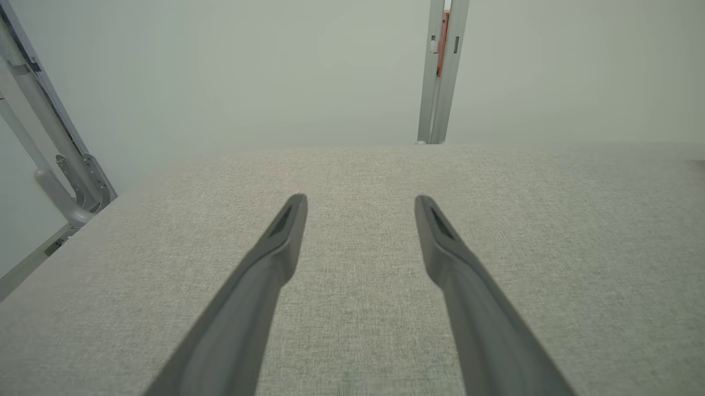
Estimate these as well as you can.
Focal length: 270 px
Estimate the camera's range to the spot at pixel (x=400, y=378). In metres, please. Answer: Around 0.162 m.
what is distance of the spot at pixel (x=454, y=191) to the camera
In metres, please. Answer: It's roughly 0.311 m from the lens.
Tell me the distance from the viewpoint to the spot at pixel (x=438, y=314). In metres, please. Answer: About 0.192 m from the camera.
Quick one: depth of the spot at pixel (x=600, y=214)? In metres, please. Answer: That's 0.270 m.
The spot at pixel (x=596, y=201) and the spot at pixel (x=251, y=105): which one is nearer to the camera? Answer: Should be the spot at pixel (x=596, y=201).
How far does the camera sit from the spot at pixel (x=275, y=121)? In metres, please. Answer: Around 0.728 m.
